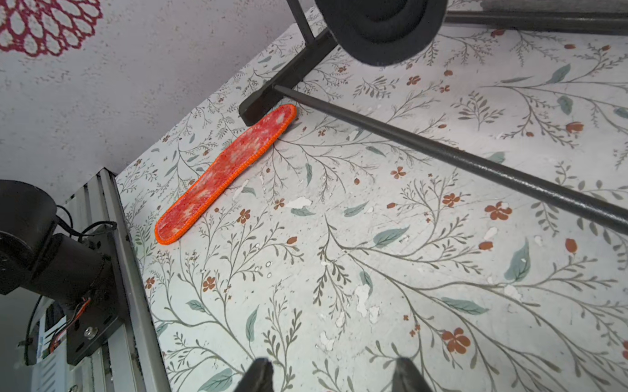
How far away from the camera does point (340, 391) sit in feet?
0.659

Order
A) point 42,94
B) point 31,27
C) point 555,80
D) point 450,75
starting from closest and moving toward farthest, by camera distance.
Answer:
point 555,80, point 450,75, point 31,27, point 42,94

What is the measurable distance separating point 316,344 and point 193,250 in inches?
7.78

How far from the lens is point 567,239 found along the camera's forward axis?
191 mm

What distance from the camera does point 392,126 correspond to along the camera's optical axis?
0.305 meters

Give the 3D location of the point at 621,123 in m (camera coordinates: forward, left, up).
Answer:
(0.220, -0.235, 0.052)

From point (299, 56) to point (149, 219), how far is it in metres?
0.317

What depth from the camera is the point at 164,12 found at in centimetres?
60.8

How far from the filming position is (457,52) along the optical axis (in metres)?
0.358

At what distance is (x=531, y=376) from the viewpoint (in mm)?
161

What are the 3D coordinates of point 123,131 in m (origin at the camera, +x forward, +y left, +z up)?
(0.646, 0.384, 0.121)

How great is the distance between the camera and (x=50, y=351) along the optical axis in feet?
1.183

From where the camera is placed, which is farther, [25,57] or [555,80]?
[25,57]

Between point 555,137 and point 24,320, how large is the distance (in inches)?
25.69

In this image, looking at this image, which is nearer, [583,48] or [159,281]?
[583,48]

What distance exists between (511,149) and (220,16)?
0.634 metres

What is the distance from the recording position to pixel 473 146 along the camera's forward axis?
0.268 m

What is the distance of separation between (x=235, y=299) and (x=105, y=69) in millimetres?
531

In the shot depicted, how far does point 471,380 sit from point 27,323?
54.1 cm

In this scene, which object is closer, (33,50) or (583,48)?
(583,48)

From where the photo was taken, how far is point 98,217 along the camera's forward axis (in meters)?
0.525

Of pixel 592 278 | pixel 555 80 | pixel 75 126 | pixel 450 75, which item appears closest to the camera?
pixel 592 278

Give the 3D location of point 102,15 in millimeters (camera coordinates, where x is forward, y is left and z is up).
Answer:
(561, 367, 293)
